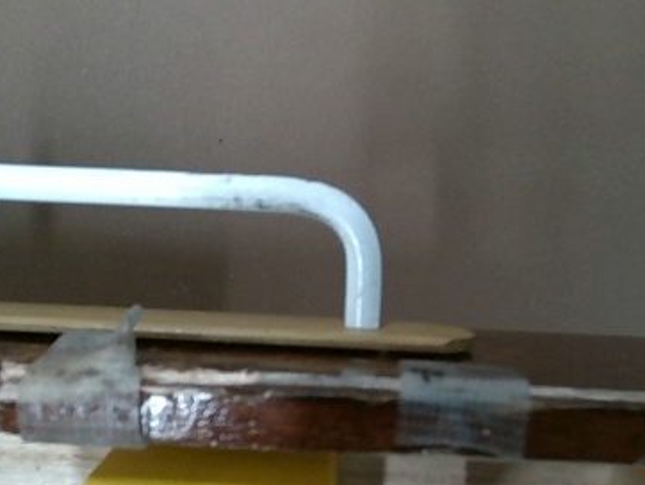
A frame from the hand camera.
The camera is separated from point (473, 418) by 11 centimetres.
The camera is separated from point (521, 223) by 29 centimetres.
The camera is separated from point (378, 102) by 29 centimetres.
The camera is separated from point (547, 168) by 29 centimetres.
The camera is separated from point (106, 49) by 29 centimetres.
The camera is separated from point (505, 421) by 11 centimetres.
